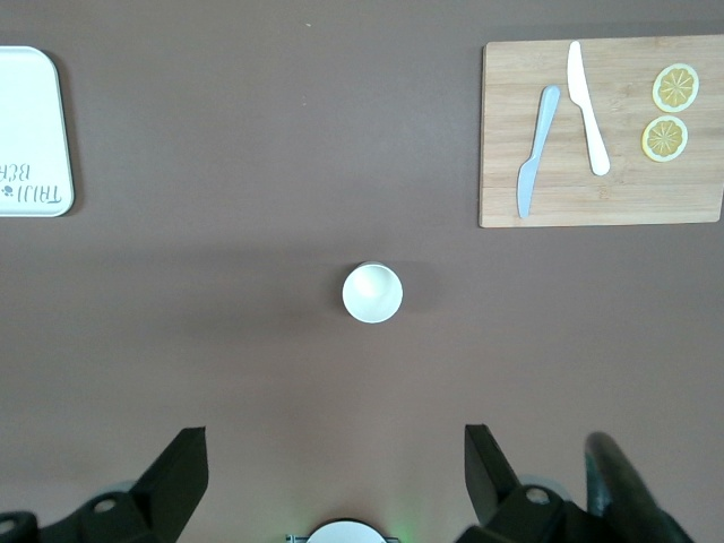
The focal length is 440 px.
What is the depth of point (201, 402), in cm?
67.8
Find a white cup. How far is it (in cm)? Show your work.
Pixel: (373, 287)
Endpoints: (351, 272), (393, 314)
Size in pixels = sqrt((393 - 351)^2 + (314 - 272)^2) = 59 px
Actual size ≈ 7.8 cm
Distance = focal length * actual size / size in pixels = 440 * 7.8 / 59 = 58.2 cm
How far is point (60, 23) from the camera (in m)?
0.569
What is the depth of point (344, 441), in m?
0.690
